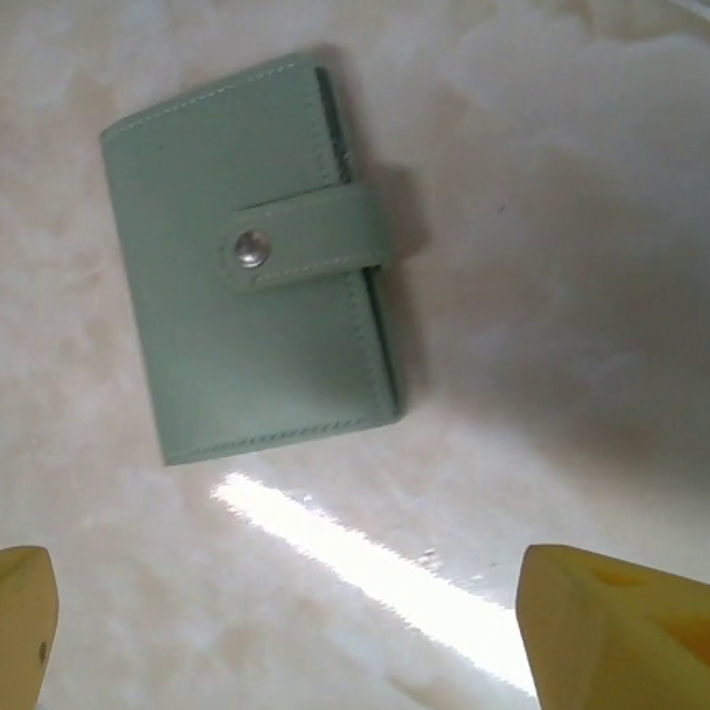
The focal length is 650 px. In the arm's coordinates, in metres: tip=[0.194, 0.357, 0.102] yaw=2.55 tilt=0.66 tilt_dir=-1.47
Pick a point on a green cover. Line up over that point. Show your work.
Green cover: at (266, 357)
Spot straight below the gripper: (436, 474)
Error right in the picture ≈ -0.042 m
Error up in the picture ≈ 0.032 m
Picture right, in the arm's axes = (cos(yaw), sin(yaw)) = (cos(2.55), sin(2.55)) = (-0.830, 0.558)
Picture up, in the arm's axes = (-sin(yaw), cos(yaw)) = (-0.558, -0.830)
Move = error right × picture right + error up × picture up = -0.042 × (-0.830, 0.558) + 0.032 × (-0.558, -0.830) = (0.017, -0.050) m
New position = tip + move = (0.194, 0.357) + (0.017, -0.050) = (0.211, 0.307) m
Length of the move = √(0.017² + (-0.050)²) = 0.053 m
Lined up already (within 0.02 m)? 0.053 ≥ 0.02, so no
